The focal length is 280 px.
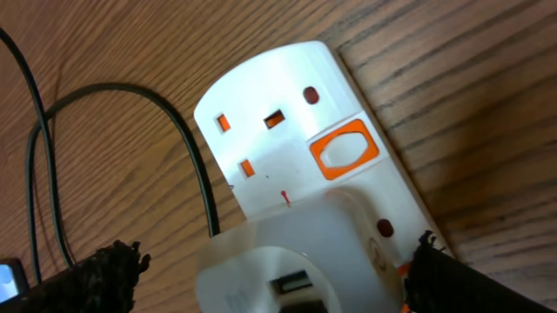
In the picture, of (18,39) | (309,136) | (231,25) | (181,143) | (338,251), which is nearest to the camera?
(338,251)

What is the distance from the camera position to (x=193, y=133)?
0.16 metres

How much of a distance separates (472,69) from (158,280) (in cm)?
21.8

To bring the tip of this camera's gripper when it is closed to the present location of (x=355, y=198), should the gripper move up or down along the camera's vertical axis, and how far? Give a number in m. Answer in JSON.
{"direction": "up", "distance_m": 0.020}

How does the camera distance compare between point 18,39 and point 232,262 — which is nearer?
point 232,262

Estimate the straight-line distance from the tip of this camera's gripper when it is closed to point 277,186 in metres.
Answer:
0.03

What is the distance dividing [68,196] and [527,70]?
299mm

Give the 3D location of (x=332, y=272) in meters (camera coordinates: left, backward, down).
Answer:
(-0.015, -0.075, 0.031)

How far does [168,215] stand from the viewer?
0.602 feet

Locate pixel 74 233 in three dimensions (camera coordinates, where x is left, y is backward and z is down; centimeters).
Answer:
(17.2, -23.8, 6.7)

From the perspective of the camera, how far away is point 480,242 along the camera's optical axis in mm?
108

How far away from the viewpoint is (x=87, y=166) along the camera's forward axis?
0.21 metres

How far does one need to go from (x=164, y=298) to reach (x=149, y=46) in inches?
6.71

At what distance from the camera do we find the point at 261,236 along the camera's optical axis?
8.5 centimetres

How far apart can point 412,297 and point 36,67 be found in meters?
0.29

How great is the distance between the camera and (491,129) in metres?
0.10

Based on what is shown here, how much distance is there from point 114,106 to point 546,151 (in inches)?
8.83

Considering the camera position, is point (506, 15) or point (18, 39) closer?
point (506, 15)

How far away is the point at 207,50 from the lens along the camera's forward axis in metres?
0.15

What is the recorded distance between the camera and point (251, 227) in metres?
0.09

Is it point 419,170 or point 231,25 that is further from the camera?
point 231,25

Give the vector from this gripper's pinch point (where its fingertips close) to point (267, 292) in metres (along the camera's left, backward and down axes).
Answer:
(0.002, 0.010, 0.006)

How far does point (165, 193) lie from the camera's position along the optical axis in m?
0.18

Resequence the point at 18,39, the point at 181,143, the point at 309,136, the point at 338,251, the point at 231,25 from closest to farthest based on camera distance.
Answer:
the point at 338,251, the point at 309,136, the point at 231,25, the point at 181,143, the point at 18,39

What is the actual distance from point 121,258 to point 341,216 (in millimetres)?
67

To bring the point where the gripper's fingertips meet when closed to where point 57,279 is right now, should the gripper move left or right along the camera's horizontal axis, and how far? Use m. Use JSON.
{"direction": "left", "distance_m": 0.051}

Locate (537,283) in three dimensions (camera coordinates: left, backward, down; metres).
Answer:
(-0.096, -0.103, 0.047)
